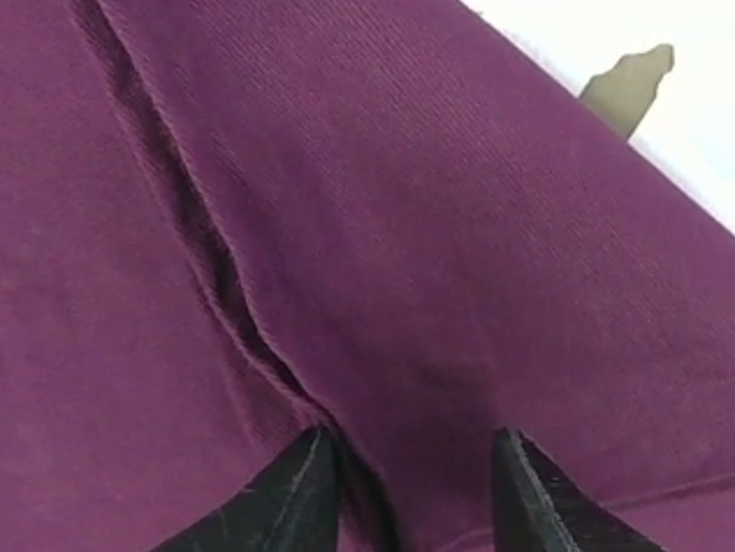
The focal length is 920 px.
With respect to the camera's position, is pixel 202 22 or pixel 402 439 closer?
pixel 202 22

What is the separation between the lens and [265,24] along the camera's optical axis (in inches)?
5.45

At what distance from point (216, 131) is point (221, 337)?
3.6 centimetres

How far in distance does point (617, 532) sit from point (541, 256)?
0.205ft

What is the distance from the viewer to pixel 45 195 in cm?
15.3

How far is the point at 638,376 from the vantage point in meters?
0.155

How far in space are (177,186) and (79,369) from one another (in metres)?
0.039

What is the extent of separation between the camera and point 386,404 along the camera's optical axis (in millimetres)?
162

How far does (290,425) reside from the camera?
0.545ft

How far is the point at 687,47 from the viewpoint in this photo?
0.490ft

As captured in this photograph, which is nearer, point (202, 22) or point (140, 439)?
point (202, 22)

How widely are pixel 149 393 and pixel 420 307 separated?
2.02 inches

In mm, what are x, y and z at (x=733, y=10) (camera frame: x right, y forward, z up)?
(60, 148, 43)

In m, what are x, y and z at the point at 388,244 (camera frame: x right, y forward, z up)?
(0.004, 0.151, 0.005)

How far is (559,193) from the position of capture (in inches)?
5.73

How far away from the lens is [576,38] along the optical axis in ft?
0.489

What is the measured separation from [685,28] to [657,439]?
0.070m

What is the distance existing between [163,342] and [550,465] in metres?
0.075

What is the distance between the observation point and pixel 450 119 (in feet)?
0.465

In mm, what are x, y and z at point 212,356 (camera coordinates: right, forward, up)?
(-27, 162, -14)
